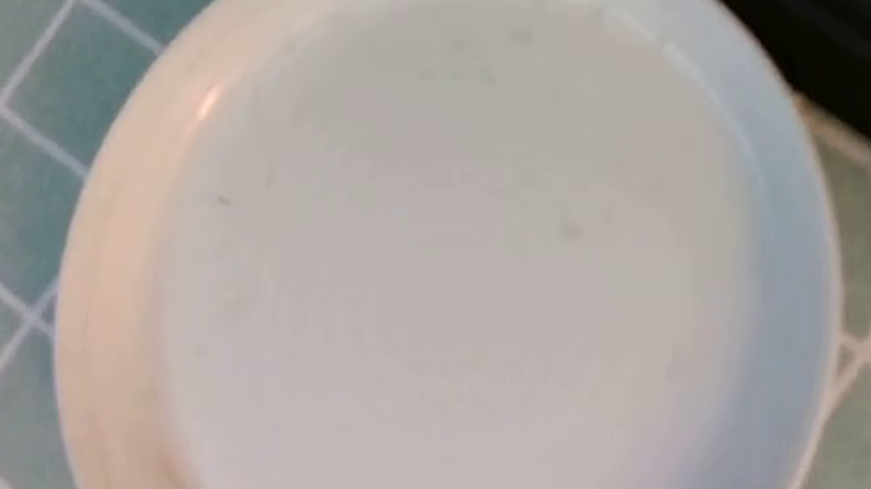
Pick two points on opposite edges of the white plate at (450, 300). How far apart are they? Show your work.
True span ≈ 20.7 cm
Opposite edges: (66, 252), (836, 252)
Apparent span = 836 - 66 = 770 px
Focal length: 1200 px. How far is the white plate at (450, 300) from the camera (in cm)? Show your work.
Depth = focal length · true span / apparent span = 1200 · 20.7 / 770 = 32.3 cm
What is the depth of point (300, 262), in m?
0.342
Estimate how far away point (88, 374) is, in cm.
33.3
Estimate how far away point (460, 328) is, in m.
0.331
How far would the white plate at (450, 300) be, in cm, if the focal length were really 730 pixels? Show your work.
Depth = focal length · true span / apparent span = 730 · 20.7 / 770 = 19.6 cm
